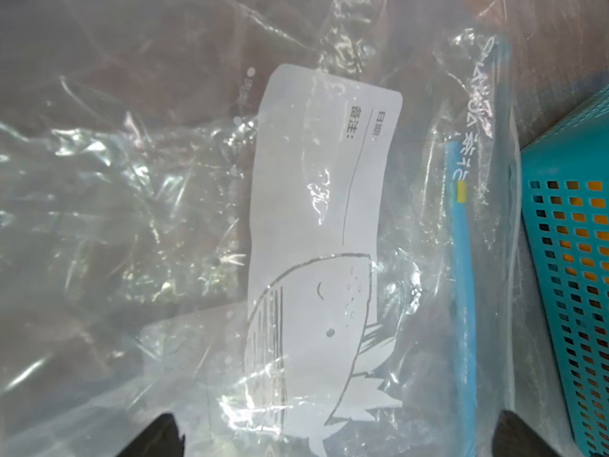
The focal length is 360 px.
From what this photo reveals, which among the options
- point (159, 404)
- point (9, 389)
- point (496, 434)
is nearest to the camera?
point (496, 434)

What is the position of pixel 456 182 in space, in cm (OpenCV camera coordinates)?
(9.8, -2.8, 22.6)

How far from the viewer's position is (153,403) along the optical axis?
141 mm

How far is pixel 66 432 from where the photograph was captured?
129 mm

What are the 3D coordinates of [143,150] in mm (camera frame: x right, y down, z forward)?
(-57, -26, 138)

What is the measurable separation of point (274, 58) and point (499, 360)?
0.799ft

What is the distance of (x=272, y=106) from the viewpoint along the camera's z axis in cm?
16.2

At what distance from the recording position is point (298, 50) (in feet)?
0.552

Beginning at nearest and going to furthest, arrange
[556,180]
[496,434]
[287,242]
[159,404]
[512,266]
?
[496,434] < [159,404] < [287,242] < [556,180] < [512,266]

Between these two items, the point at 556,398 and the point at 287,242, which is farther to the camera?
the point at 556,398

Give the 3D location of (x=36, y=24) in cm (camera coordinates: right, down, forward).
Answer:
(-8.4, -6.1, 12.4)

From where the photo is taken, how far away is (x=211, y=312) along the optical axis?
15.1 centimetres

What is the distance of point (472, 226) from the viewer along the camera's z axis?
9.32 inches

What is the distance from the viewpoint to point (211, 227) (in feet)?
0.493

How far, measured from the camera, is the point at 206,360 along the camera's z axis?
15.0 cm

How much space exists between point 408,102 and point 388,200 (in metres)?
0.055

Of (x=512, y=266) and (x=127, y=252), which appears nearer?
(x=127, y=252)

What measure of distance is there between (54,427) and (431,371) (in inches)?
7.27

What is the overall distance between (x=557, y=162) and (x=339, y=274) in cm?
16.4

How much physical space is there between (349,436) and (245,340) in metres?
0.078

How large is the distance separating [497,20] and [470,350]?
0.218 m

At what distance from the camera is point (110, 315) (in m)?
0.134

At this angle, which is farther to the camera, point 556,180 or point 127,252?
point 556,180
